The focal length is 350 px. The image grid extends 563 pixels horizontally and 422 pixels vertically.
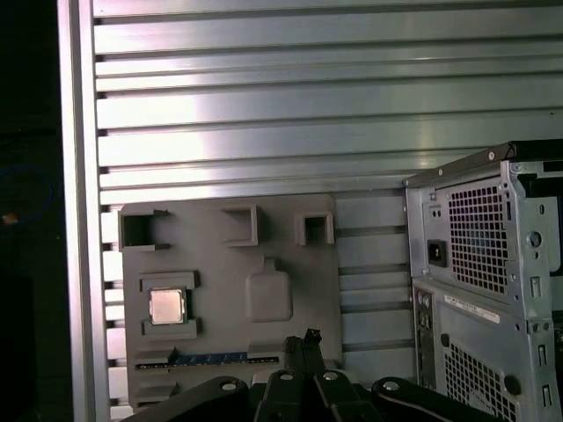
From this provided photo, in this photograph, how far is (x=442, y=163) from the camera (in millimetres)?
370

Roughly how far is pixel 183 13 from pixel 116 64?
90mm

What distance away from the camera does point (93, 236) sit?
0.36 metres

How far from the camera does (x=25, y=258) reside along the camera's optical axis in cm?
120.6

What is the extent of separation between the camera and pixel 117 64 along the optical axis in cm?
36.9

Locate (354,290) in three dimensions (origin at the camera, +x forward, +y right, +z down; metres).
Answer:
(0.365, 0.077, 0.078)

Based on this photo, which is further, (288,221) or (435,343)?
(288,221)

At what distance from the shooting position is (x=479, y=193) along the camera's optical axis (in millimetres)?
258

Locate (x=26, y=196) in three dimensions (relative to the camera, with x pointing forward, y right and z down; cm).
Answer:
(121.6, -89.4, -6.9)

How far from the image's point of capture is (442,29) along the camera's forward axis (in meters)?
0.37

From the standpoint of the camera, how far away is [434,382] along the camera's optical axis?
1.031ft

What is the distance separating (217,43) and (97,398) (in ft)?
1.29

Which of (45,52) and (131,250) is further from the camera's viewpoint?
(45,52)

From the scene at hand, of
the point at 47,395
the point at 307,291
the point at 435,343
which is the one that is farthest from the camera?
the point at 47,395

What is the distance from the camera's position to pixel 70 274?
0.36 meters

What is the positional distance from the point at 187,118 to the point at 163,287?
178 millimetres

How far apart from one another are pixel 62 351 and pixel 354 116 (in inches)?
51.47

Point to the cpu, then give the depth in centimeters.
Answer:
(166,306), 34.1 centimeters
